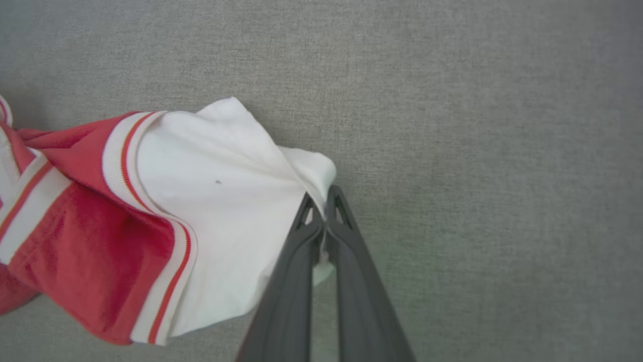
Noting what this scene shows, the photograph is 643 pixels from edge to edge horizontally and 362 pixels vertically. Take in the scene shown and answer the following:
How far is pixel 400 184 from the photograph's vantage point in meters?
0.140

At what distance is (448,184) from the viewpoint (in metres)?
0.137

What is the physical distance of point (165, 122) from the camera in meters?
0.122

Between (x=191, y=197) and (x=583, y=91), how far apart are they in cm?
22.9

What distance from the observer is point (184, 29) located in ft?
0.575

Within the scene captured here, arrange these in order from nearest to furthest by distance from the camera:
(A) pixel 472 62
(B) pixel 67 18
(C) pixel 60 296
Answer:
(C) pixel 60 296 → (A) pixel 472 62 → (B) pixel 67 18

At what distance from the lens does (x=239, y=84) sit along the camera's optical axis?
160 millimetres

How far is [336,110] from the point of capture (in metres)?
0.149

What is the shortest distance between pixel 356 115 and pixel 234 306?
120 mm

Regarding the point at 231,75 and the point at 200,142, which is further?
the point at 231,75

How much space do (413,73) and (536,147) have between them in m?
0.082

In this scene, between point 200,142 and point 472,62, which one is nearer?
point 200,142

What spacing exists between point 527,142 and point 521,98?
0.027 meters

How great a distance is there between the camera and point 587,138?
0.133 meters

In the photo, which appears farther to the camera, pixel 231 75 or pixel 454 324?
pixel 231 75

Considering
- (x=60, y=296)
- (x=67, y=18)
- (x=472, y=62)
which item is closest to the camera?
(x=60, y=296)

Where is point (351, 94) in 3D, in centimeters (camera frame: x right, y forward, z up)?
(1.9, 15.0, 5.1)

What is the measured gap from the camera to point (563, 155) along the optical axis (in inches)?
5.23

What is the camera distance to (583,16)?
147 mm

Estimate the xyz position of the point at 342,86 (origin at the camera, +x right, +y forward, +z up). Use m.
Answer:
(0.013, 0.151, 0.057)

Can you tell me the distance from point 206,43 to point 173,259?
14.4 centimetres

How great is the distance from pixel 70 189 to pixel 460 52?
0.762ft

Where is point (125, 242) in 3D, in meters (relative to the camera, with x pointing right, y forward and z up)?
(-0.098, 0.120, -0.032)
